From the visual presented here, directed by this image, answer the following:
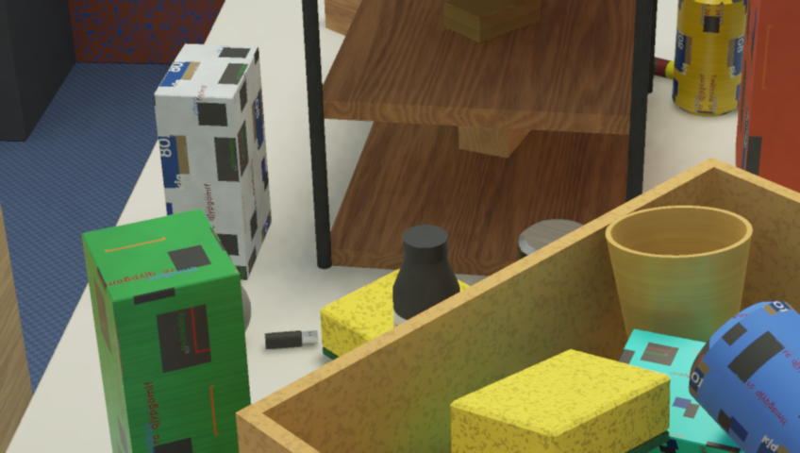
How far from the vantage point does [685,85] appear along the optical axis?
152.6 centimetres

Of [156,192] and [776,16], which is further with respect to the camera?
[156,192]

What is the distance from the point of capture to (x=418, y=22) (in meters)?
1.376

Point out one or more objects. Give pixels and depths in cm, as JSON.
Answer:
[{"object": "plug", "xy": [290, 339], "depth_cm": 122.3}, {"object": "box", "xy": [217, 144], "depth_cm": 125.4}]

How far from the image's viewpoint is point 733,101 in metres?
1.529

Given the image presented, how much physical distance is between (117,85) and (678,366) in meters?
2.412

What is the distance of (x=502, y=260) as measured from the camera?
4.265 ft

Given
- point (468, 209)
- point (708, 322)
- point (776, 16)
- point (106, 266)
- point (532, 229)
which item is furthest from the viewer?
point (468, 209)

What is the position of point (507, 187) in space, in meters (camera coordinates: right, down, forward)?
(0.090, -0.033, 1.400)

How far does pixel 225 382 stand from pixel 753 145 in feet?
1.662

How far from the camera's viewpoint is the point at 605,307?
1.070m

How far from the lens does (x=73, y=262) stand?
8.769ft

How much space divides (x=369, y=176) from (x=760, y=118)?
1.124 feet

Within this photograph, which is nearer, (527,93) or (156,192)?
(527,93)

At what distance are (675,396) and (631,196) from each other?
12.76 inches

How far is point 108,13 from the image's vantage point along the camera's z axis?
326.8 centimetres

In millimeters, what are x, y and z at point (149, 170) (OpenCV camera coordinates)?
(-221, -49, 1474)

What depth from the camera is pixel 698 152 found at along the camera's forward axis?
1477 millimetres
